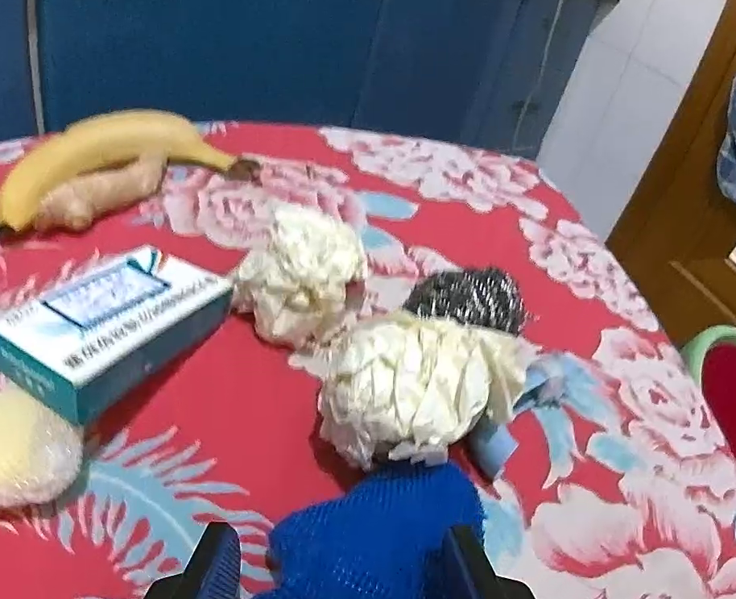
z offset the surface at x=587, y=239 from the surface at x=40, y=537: 232 millimeters
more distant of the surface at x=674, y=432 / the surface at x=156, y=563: the surface at x=674, y=432
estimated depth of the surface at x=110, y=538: 130 millimeters
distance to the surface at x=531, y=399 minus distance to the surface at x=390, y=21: -470 millimeters
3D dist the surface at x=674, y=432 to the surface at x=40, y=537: 293 millimeters
